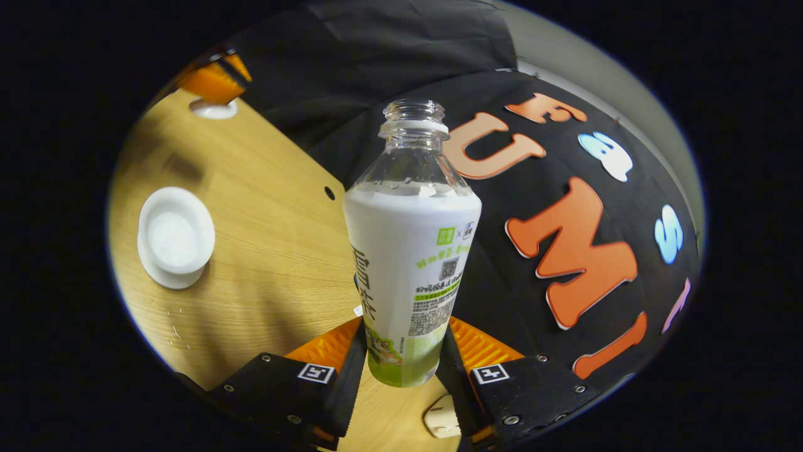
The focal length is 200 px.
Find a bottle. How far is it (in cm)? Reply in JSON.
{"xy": [411, 203], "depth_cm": 6.2}
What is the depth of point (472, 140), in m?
0.538
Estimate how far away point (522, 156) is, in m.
0.469
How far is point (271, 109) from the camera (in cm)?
59.2
